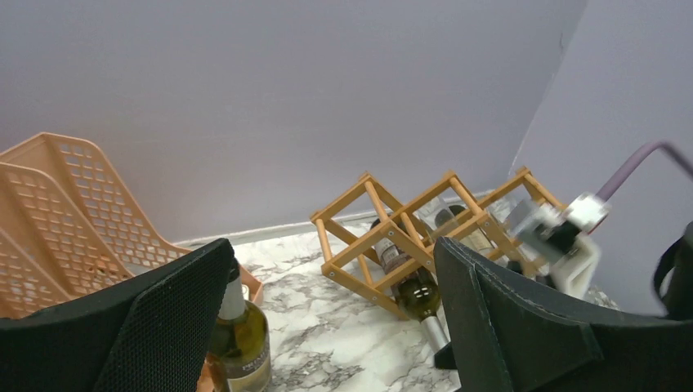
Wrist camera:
Question: Side offset from my fingertips to the bottle located at (237, 359)?
Answer: Left: 0.111 m.

